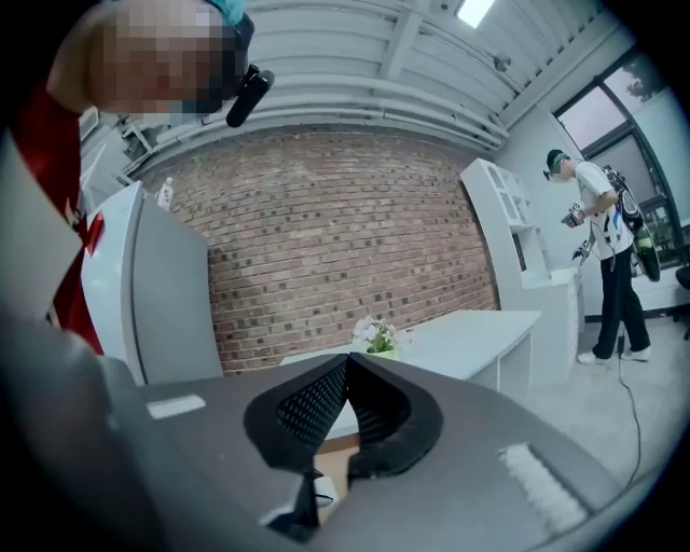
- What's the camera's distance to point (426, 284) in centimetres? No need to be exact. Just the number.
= 104
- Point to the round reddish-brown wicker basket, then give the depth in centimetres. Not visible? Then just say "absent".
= absent
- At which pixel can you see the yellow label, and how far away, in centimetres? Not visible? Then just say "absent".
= absent
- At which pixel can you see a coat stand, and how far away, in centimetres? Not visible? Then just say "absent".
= absent
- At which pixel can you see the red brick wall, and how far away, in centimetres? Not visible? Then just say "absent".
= (345, 237), 99 cm
